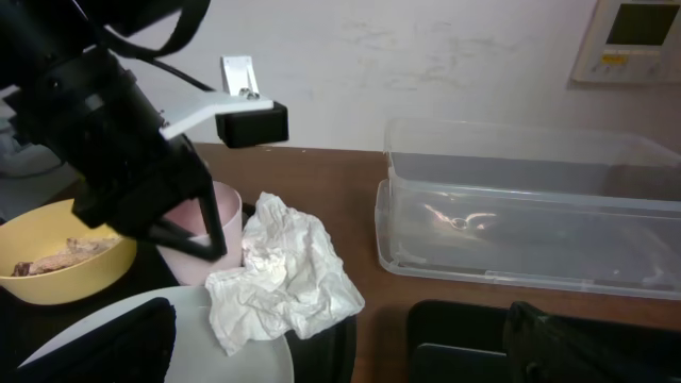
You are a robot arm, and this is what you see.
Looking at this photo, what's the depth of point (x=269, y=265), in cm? Its depth is about 28.7 cm.
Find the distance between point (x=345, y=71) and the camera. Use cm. It's roughly 56.1 cm from the lens.
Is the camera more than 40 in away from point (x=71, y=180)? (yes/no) no
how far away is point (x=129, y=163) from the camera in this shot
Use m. Maybe 0.190 m.
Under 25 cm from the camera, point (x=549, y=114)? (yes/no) no
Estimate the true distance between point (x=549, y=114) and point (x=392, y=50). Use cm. Somewhere around 28.7 cm.
